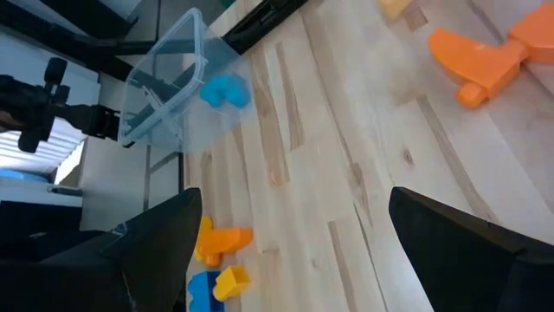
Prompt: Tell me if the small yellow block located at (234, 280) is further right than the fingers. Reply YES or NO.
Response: NO

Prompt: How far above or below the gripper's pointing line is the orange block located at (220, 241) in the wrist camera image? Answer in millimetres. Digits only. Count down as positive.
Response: 243

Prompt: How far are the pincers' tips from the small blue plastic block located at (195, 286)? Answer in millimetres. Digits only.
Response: 439

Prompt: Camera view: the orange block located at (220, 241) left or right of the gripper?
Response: left

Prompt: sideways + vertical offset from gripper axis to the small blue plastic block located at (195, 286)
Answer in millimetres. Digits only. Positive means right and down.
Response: [-146, 317]

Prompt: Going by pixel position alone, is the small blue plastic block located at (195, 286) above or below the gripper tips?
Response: below

